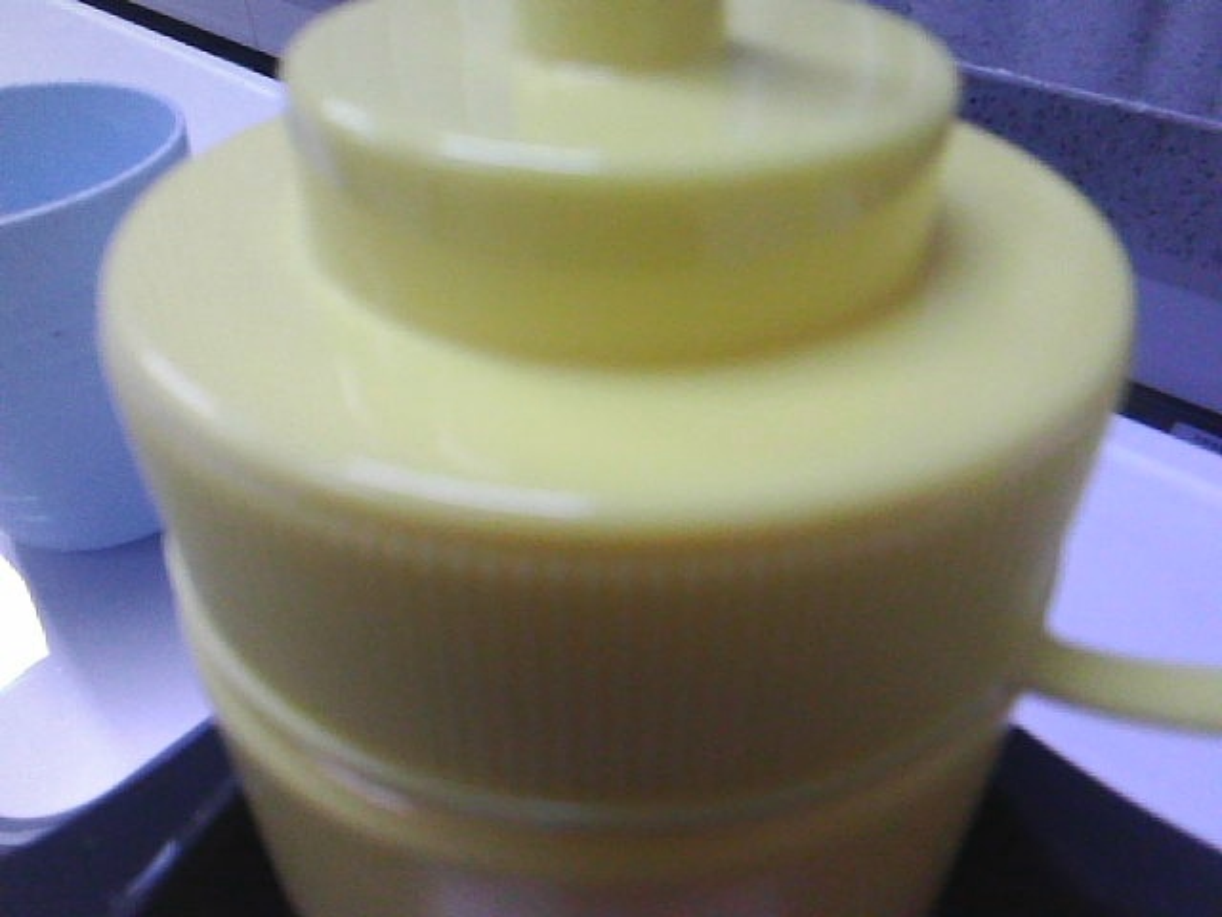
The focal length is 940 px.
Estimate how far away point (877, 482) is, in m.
0.065
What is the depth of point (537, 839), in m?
0.065
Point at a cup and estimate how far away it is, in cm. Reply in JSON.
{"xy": [83, 144], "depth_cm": 21.5}
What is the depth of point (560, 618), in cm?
5.6
